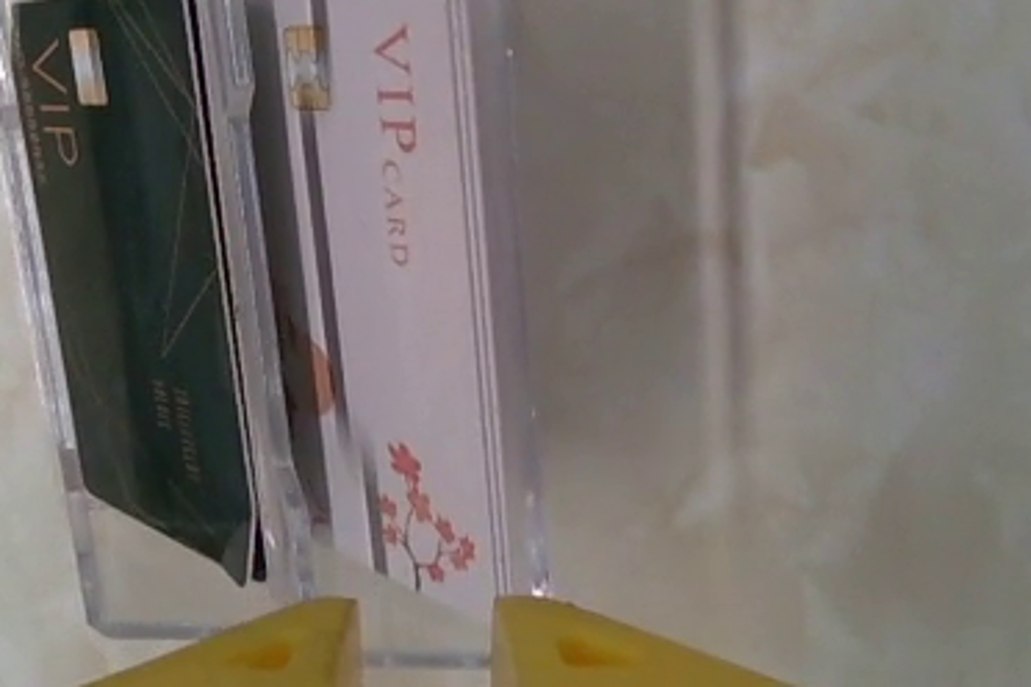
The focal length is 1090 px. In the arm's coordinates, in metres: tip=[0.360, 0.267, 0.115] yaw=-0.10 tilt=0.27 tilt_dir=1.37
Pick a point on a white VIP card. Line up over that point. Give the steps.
White VIP card: pixel (417, 270)
Spot straight below the gripper: (413, 427)
Error right in the picture ≈ 0.001 m
Error up in the picture ≈ 0.022 m
Picture right, in the arm's axes = (cos(yaw), sin(yaw)) = (cos(-0.10), sin(-0.10)) = (0.995, -0.100)
Picture up, in the arm's axes = (-sin(yaw), cos(yaw)) = (0.100, 0.995)
Move = error right × picture right + error up × picture up = 0.001 × (0.995, -0.100) + 0.022 × (0.100, 0.995) = (0.003, 0.022) m
Target = tip + move = (0.360, 0.267) + (0.003, 0.022) = (0.363, 0.289) m
Distance to move = √(0.003² + 0.022²) = 0.022 m
Lined up before moving (within 0.02 m)? 0.022 ≥ 0.02, so no
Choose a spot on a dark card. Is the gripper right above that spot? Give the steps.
Dark card: pixel (131, 283)
Spot straight below the gripper: (413, 427)
Error right in the picture ≈ -0.042 m
Error up in the picture ≈ 0.015 m
Picture right, in the arm's axes = (cos(yaw), sin(yaw)) = (cos(-0.10), sin(-0.10)) = (0.995, -0.100)
Picture up, in the arm's axes = (-sin(yaw), cos(yaw)) = (0.100, 0.995)
Move = error right × picture right + error up × picture up = -0.042 × (0.995, -0.100) + 0.015 × (0.100, 0.995) = (-0.040, 0.019) m
Target = tip + move = (0.360, 0.267) + (-0.040, 0.019) = (0.320, 0.286) m
Distance to move = √((-0.040)² + 0.019²) = 0.044 m
Lined up (within 0.02 m)? 0.044 ≥ 0.02, so no
